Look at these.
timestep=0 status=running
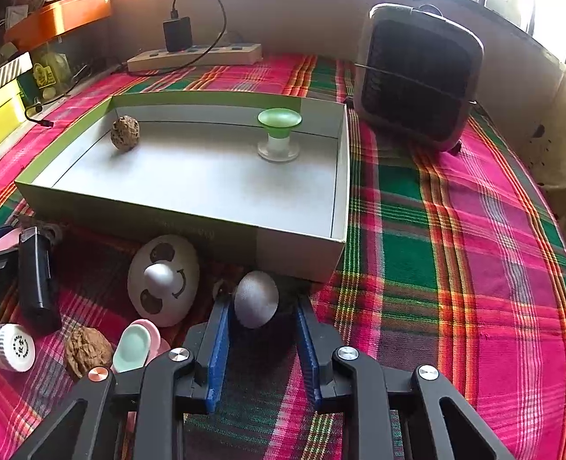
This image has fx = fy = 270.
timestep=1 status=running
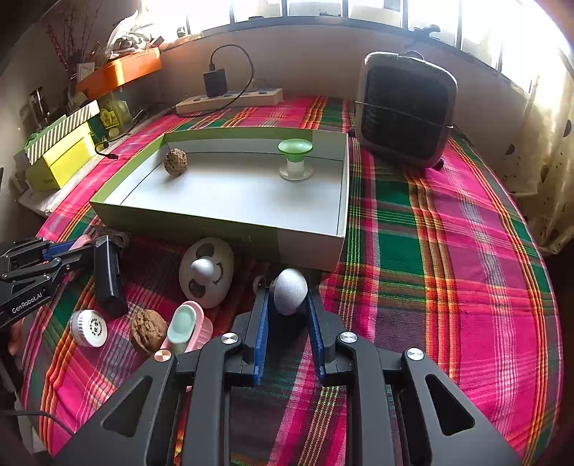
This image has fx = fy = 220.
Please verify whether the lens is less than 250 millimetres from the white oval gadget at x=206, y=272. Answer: yes
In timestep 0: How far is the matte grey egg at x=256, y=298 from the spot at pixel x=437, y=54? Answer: Close to 237 millimetres.
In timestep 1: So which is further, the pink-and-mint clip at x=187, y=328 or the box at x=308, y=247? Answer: The box, I'd say.
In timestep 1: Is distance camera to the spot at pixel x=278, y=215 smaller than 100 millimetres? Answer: no
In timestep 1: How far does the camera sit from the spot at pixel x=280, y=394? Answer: Roughly 98 millimetres.
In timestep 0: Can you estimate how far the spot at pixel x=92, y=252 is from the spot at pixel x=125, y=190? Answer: It comes to 57 millimetres.
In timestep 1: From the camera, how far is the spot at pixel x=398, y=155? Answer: The camera is 224 millimetres from the spot at pixel x=398, y=155.
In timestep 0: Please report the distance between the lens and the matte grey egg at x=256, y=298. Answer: Maybe 112 millimetres.
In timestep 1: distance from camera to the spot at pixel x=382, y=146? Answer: Close to 228 millimetres.
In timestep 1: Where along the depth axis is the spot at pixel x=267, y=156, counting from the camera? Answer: 242 millimetres from the camera.
